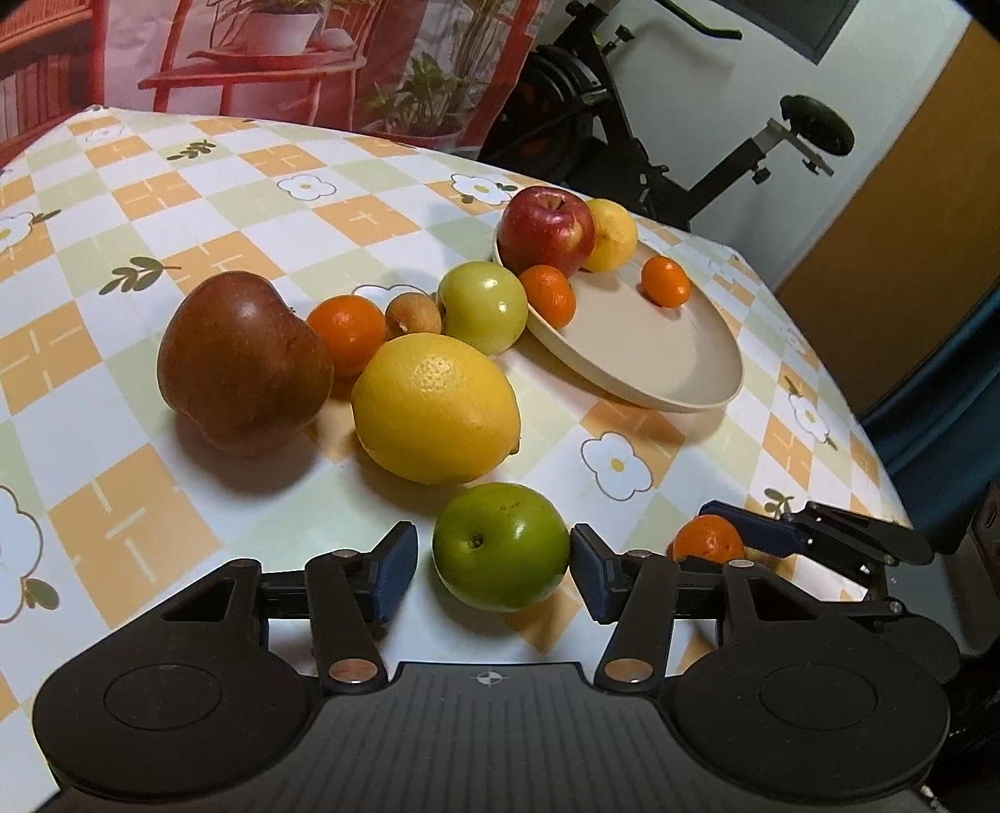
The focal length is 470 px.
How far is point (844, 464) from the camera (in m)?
0.333
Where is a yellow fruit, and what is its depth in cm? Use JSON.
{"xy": [435, 410], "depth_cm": 15.0}
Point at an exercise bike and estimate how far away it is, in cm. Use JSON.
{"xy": [543, 136], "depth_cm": 115.1}
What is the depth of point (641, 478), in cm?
23.3
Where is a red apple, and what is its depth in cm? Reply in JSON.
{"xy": [547, 227], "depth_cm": 24.7}
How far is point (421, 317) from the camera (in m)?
0.210
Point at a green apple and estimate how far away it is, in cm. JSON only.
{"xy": [501, 540], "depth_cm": 12.9}
